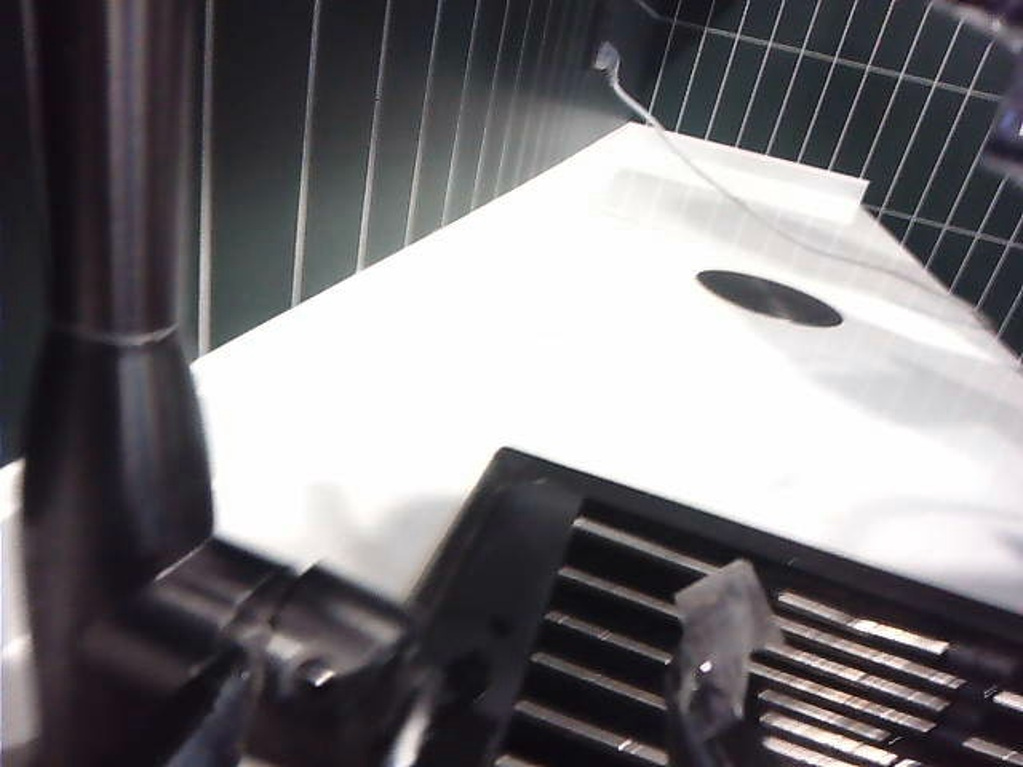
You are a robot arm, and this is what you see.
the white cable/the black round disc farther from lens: The white cable
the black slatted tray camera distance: 30.0 centimetres
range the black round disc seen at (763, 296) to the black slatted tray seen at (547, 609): 62.5 centimetres
